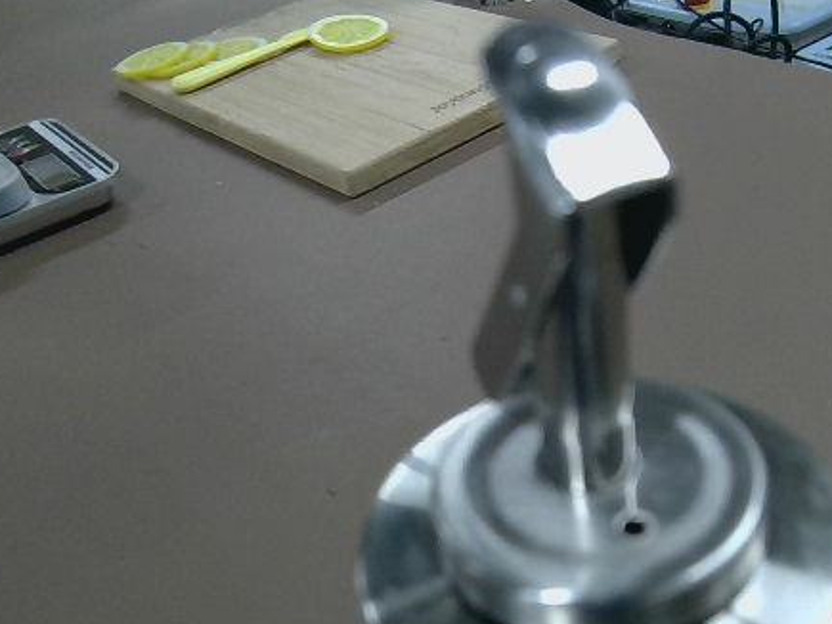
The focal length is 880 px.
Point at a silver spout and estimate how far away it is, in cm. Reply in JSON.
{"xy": [591, 167], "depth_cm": 14.8}
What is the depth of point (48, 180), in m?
0.535
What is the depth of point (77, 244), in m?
0.515
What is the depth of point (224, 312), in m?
0.441
